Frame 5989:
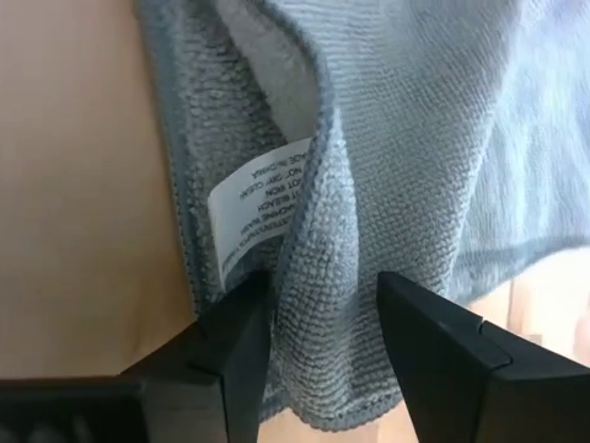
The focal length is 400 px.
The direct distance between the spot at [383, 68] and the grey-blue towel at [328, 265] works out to 7.3 centimetres.
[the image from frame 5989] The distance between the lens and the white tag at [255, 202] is 9.7 centimetres.
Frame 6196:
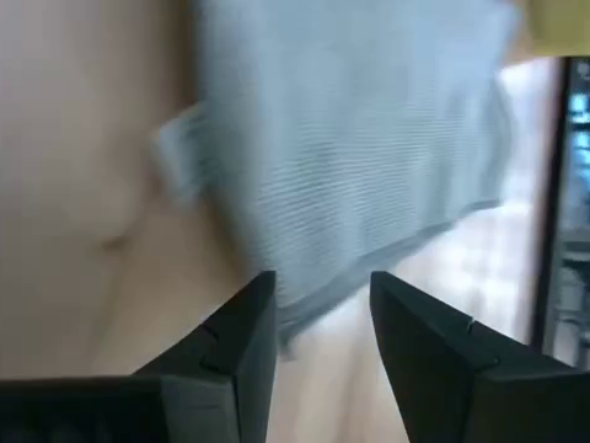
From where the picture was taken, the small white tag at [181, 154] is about 11.0 centimetres away.
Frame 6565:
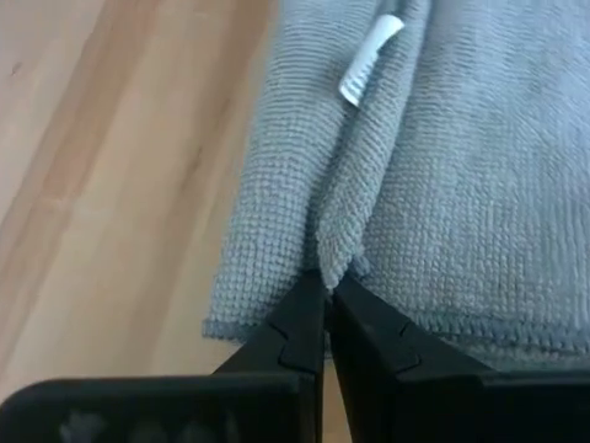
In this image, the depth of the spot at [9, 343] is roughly 11.2 centimetres.
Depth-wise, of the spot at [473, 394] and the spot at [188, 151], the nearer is the spot at [473, 394].
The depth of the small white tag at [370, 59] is 11.5 centimetres.
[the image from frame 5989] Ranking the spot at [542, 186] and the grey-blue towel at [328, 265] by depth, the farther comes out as the spot at [542, 186].
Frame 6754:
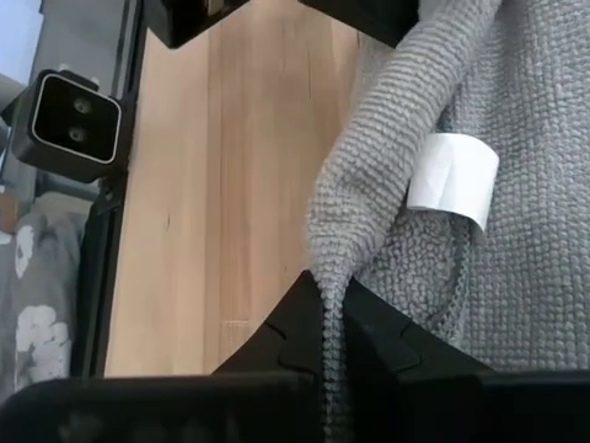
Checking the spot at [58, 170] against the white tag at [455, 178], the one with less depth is the white tag at [455, 178].
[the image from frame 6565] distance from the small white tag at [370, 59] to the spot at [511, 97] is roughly 4.2 centimetres
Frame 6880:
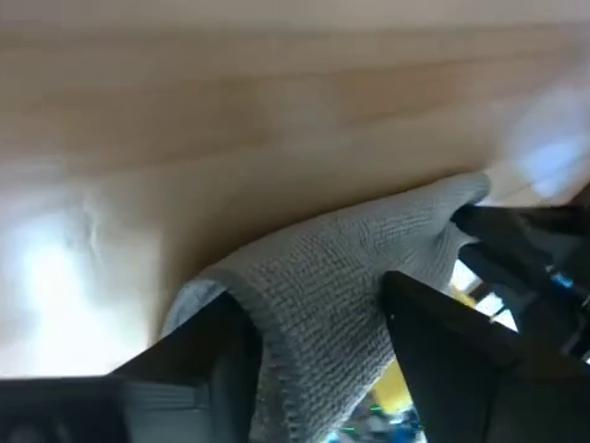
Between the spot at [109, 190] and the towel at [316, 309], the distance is 5.0 centimetres.
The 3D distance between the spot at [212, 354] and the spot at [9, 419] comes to 3.0 centimetres.
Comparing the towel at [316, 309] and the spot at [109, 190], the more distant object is the towel at [316, 309].
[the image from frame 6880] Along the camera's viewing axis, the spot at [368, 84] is 8.4 centimetres out.
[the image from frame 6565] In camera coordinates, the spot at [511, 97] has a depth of 11.3 centimetres.
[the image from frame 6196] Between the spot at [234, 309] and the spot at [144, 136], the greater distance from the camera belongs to the spot at [144, 136].
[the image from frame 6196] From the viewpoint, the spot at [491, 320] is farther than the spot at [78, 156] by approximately 27.5 centimetres.
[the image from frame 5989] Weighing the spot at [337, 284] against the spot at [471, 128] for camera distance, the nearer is the spot at [337, 284].
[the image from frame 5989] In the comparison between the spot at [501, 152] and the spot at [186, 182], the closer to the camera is the spot at [186, 182].
